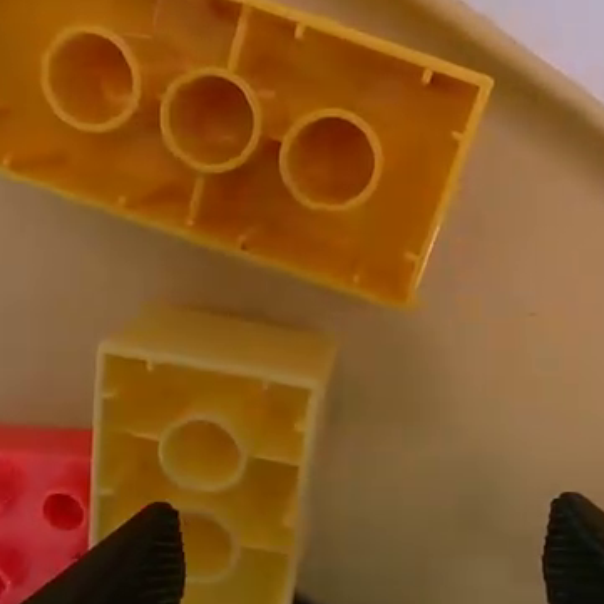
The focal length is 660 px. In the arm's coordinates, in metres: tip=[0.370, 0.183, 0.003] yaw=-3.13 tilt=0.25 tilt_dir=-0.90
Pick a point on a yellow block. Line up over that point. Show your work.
Yellow block: pixel (211, 114)
Spot straight below the gripper: (386, 453)
Gap right in the picture ≈ -0.021 m
Gap up in the picture ≈ 0.059 m
Picture right, in the arm's axes = (cos(yaw), sin(yaw)) = (cos(-3.13), sin(-3.13)) = (-1.000, -0.012)
Picture up, in the arm's axes = (-sin(yaw), cos(yaw)) = (0.012, -1.000)
Move = gap right · picture right + gap up · picture up = -0.021 · (-1.000, -0.012) + 0.059 · (0.012, -1.000) = (0.022, -0.059) m
Goal = tip + move = (0.370, 0.183) + (0.022, -0.059) = (0.392, 0.124) m
Distance to move = √(0.022² + (-0.059)²) = 0.063 m
Lined up before moving (within 0.02 m)? 0.063 ≥ 0.02, so no
